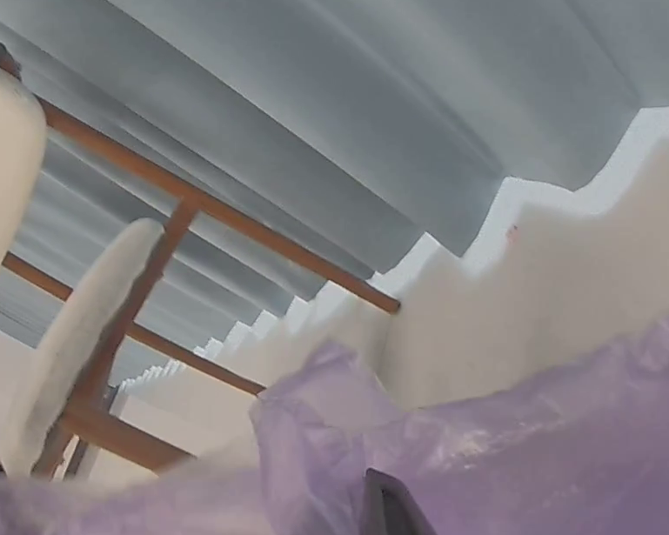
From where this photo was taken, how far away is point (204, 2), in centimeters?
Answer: Looks like 44.1cm.
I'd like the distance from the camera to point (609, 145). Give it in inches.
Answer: Depth: 18.9in.
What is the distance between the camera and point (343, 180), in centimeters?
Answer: 68.8cm from the camera.
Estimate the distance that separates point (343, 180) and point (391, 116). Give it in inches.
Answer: ~6.6in
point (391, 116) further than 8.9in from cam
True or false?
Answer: True.
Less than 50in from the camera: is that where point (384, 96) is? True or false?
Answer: True.
